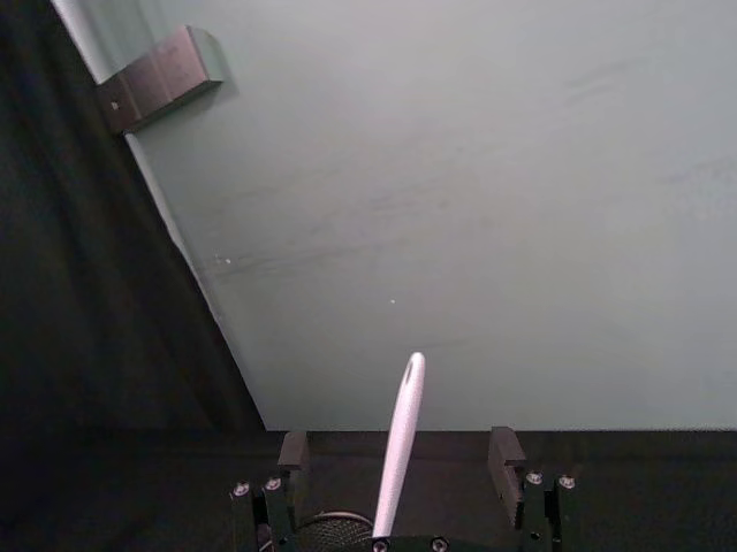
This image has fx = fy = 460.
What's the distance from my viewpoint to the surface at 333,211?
about 76.3 cm

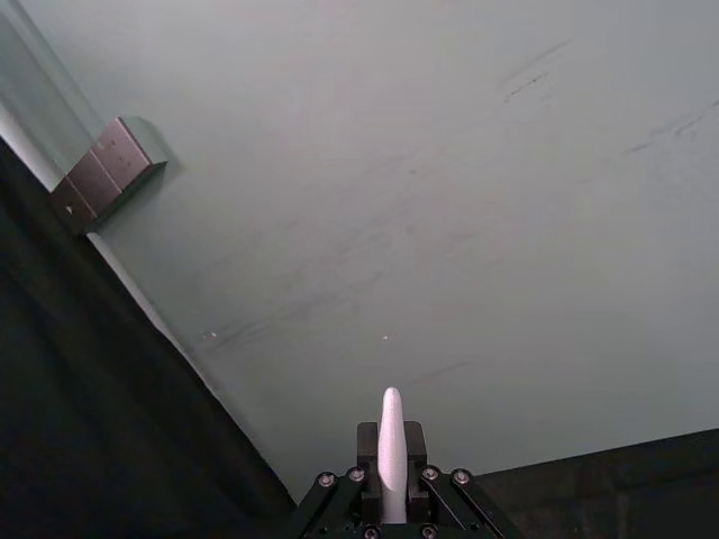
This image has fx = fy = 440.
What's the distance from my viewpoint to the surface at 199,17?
about 62.6 cm

